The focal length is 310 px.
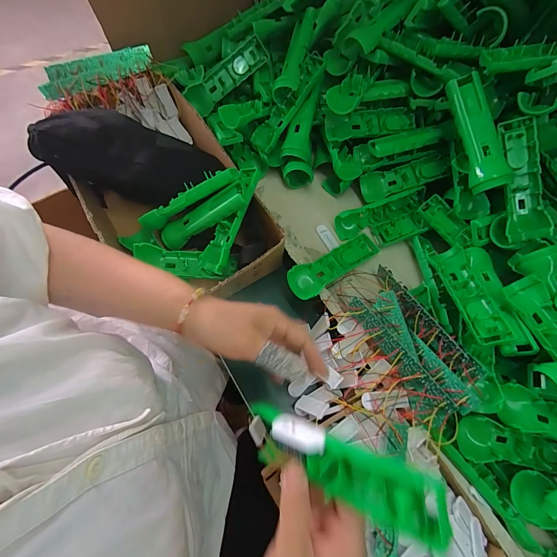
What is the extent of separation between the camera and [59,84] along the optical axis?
46.7cm

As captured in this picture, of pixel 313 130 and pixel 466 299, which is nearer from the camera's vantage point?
pixel 466 299

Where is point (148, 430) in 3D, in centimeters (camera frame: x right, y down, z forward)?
(-10.5, 12.3, 25.0)

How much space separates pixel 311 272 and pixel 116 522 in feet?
1.148

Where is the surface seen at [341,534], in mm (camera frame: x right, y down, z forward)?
(44, 178, 215)

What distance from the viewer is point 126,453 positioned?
222mm

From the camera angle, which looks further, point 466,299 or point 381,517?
point 466,299

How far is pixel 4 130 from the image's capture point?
124.9 cm

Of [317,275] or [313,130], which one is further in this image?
[313,130]

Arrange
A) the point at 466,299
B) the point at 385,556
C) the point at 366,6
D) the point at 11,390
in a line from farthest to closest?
the point at 366,6 > the point at 466,299 > the point at 385,556 > the point at 11,390

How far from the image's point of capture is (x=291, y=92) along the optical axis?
19.71 inches

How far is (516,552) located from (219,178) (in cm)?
55.3

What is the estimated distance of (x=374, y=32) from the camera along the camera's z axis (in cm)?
43.8

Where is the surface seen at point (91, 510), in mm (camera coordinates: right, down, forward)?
(-114, 141, 188)

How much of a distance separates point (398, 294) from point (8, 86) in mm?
1734

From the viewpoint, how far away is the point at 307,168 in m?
0.503

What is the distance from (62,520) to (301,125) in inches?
20.71

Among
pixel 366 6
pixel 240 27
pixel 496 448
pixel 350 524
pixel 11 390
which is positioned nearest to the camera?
pixel 11 390

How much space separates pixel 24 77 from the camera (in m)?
1.312

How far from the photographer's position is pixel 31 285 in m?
0.262

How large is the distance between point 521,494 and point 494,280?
25.0 centimetres

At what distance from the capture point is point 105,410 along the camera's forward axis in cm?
22.2

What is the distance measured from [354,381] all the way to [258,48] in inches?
21.96
